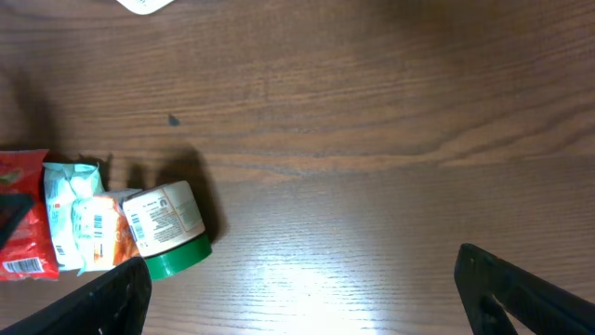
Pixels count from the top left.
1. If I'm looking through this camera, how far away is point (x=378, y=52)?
The depth is 30 cm.
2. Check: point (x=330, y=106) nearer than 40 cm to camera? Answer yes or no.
yes
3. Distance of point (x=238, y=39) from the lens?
Around 32 cm.
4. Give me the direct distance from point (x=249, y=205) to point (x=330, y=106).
I get 14 cm.
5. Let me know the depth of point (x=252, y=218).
Looks like 33 cm.
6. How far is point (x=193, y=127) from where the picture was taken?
Somewhere near 34 cm.
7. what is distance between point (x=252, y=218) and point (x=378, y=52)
They're about 22 cm apart.
